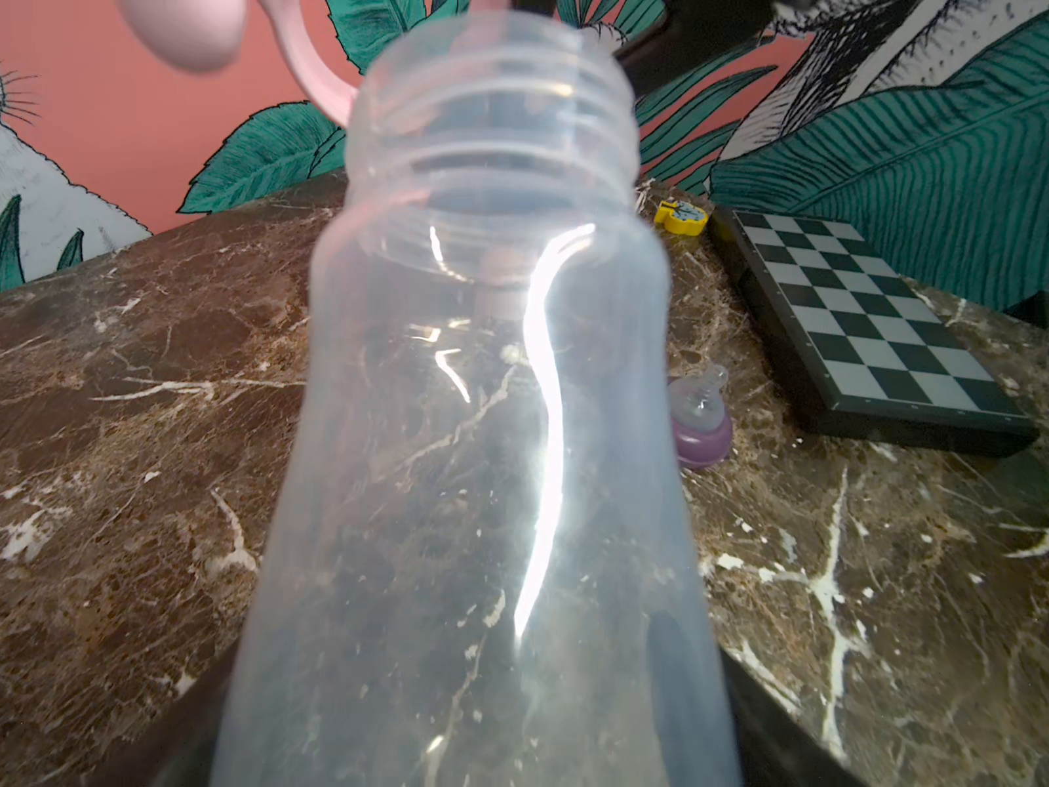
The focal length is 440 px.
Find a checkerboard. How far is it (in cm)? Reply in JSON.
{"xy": [898, 381], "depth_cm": 32.9}
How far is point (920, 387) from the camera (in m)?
0.326
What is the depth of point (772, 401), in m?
0.350
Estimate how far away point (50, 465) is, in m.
0.274
